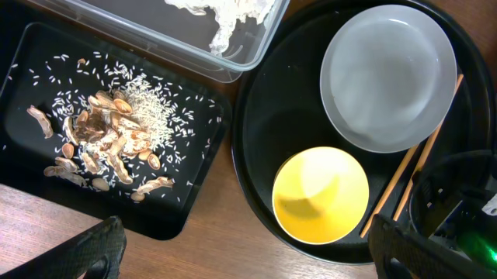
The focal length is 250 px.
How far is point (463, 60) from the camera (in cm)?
34.3
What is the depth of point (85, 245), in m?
0.072
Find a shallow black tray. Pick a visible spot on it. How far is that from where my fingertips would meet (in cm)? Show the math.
Where the fingertips would meet: pixel (247, 229), depth: about 9.5 cm
Shallow black tray: pixel (154, 217), depth: about 32.4 cm
Forward = object depth - fingertip depth = 32.4 - 9.5 = 22.9 cm
Right of the fingertips: about -12.2 cm
Down from the fingertips: about 6.6 cm
Total distance = sqrt(forward^2 + right^2 + down^2) = sqrt(22.9^2 + (-12.2)^2 + 6.6^2) = 26.8 cm
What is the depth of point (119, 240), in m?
0.091
